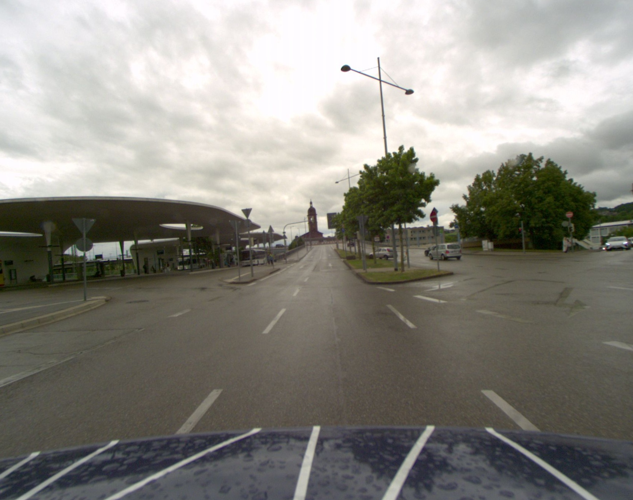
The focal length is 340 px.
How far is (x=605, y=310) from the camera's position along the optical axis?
25.4ft

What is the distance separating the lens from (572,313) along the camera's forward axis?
7559 millimetres

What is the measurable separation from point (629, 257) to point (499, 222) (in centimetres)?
2001

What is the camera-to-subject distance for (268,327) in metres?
7.99

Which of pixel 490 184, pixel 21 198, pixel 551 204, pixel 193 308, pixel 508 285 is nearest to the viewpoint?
pixel 193 308

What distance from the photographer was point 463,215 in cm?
4776

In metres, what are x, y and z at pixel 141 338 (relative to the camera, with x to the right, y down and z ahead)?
(-3.85, 1.97, 7.40)

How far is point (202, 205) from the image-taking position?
123ft

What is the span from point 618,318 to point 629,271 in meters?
11.1

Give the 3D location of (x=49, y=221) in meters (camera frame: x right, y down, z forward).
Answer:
(-26.79, -2.84, 33.90)

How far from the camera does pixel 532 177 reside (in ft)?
135

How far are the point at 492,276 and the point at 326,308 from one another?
10.4 m

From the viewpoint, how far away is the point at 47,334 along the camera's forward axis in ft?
27.3

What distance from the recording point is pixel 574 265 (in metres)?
19.7

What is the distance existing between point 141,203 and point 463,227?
133ft

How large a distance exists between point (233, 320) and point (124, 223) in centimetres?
3917

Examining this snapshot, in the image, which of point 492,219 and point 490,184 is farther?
point 490,184

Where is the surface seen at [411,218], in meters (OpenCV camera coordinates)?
(5.21, -1.70, 18.39)

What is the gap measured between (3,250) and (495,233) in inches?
2850

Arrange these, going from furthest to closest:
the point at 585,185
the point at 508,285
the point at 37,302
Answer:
the point at 585,185 → the point at 37,302 → the point at 508,285

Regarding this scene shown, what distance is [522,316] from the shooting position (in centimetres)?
757

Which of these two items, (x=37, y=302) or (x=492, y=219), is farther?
(x=492, y=219)

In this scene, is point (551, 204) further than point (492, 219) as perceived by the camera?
No
